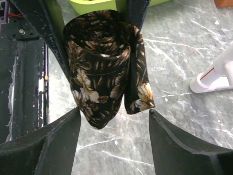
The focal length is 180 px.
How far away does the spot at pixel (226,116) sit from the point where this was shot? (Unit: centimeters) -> 38.0cm
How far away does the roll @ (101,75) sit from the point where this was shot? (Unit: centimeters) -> 11.3cm
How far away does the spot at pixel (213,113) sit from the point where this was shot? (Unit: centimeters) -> 38.2cm
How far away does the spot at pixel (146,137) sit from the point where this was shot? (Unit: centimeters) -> 36.3cm
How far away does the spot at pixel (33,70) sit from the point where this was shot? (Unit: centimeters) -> 40.5cm
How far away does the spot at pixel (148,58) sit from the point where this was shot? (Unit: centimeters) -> 42.3cm
